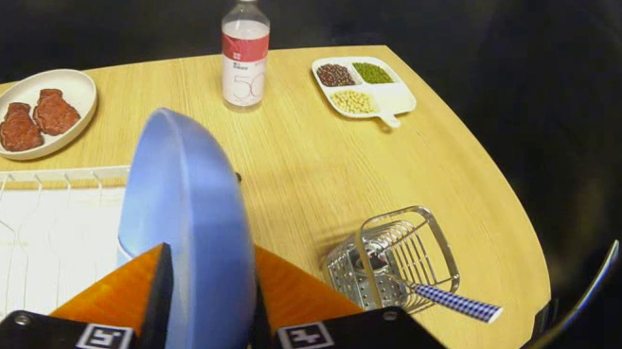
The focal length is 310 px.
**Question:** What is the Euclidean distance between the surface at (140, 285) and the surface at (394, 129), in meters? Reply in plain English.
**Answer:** The straight-line distance between the surface at (140, 285) and the surface at (394, 129) is 0.405 meters.

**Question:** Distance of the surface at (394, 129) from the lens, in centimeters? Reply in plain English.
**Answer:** The surface at (394, 129) appears at a camera distance of 43.8 centimeters.

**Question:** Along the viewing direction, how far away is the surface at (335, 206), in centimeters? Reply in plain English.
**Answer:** From the viewpoint of this photo, the surface at (335, 206) is 34.0 centimeters away.

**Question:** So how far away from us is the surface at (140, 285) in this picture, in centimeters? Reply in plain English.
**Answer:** In camera coordinates, the surface at (140, 285) has a depth of 9.7 centimeters.

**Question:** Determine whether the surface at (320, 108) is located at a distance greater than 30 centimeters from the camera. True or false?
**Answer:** true

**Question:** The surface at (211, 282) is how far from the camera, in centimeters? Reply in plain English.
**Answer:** The distance from the camera to the surface at (211, 282) is 8.9 centimeters.

